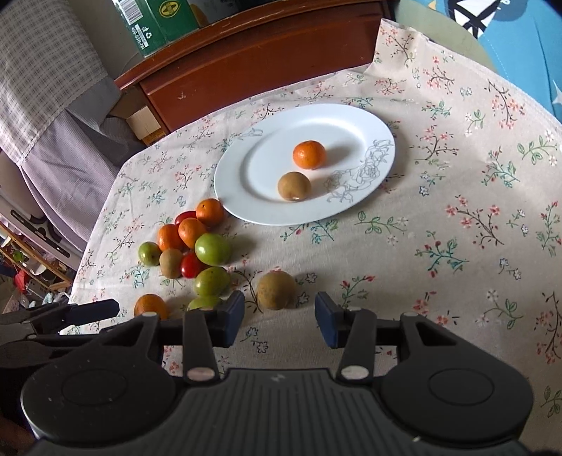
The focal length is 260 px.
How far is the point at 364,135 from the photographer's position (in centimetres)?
26.8

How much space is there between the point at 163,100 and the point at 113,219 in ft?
0.747

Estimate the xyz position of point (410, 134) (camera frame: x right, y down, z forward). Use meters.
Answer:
(0.155, -0.118, 0.260)

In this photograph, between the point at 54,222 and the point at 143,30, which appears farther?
the point at 54,222

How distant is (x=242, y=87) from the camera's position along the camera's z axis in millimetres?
394

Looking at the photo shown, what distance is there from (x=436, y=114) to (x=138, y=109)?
0.703 m

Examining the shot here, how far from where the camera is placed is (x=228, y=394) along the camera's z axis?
50mm

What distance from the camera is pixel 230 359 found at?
7.03 inches

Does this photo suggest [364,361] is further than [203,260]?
No

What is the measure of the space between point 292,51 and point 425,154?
0.273 metres

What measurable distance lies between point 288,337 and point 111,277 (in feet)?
0.808

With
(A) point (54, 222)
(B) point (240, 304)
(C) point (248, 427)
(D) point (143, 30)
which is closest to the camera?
(C) point (248, 427)

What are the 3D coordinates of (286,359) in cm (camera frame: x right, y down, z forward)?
(0.7, 8.5, 16.6)

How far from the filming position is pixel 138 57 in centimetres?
62.0

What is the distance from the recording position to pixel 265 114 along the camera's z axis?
1.222 ft

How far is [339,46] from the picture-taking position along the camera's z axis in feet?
1.100

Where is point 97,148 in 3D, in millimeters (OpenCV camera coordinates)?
(-443, -215, 508)

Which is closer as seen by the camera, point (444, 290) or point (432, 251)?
point (444, 290)

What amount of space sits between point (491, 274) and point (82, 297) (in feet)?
1.483

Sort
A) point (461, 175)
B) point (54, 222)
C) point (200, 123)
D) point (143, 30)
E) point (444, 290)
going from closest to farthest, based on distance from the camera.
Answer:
point (444, 290)
point (461, 175)
point (143, 30)
point (200, 123)
point (54, 222)

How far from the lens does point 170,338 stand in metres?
0.085

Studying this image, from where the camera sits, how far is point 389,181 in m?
0.230

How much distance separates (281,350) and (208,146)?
32.4 centimetres
